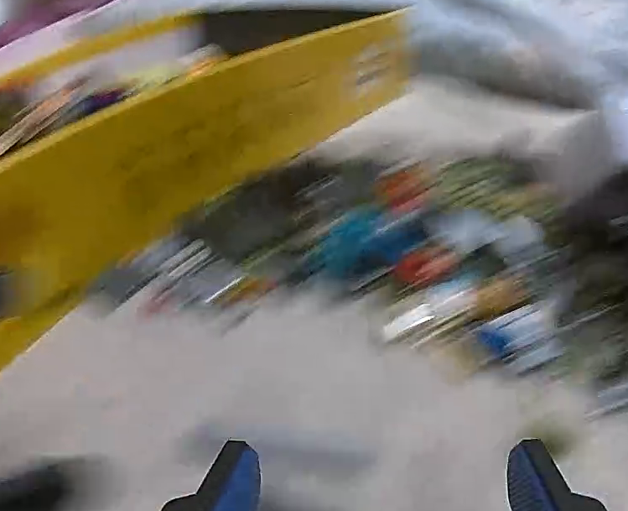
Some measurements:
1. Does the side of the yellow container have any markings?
Yes, it has faint, blurred dark markings and a pale patch near one end.
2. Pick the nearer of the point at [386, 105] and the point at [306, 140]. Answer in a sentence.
The point at [306, 140] is nearer.
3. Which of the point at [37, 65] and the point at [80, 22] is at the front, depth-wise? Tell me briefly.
Should be the point at [37, 65].
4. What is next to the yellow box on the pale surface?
A pile of colorful small items
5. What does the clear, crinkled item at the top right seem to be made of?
Thin plastic
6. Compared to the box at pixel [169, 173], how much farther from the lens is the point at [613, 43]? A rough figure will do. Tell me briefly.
0.15 m.
